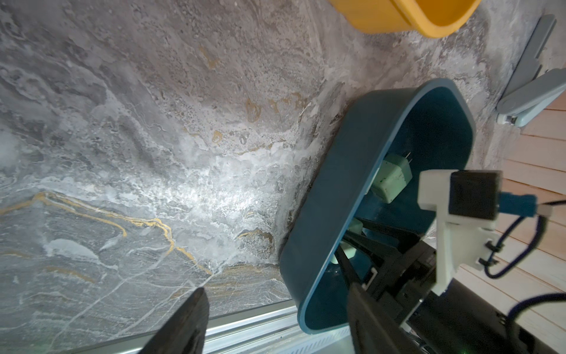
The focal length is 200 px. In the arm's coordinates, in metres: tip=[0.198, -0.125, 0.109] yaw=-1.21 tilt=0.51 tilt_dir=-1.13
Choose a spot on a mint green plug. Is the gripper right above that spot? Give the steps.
Mint green plug: pixel (393, 176)
Where the gripper would land: (225, 200)
Gap right in the picture ≈ 0.186 m
Gap up in the picture ≈ -0.006 m (measured parallel to the ground, though from here the point appears above the landing spot)
Picture right, in the arm's axes = (cos(yaw), sin(yaw)) = (cos(-1.21), sin(-1.21)) = (0.353, -0.936)
Picture up, in the arm's axes = (-sin(yaw), cos(yaw)) = (0.936, 0.353)
Move = gap right * picture right + gap up * picture up = 0.186 * (0.353, -0.936) + (-0.006) * (0.936, 0.353) = (0.060, -0.176) m
Target = tip + move = (0.198, -0.125) + (0.060, -0.176) = (0.258, -0.301) m
Distance to move = sqrt(0.060^2 + (-0.176)^2) = 0.186 m
Lined up (within 0.02 m)? 0.186 >= 0.02, so no
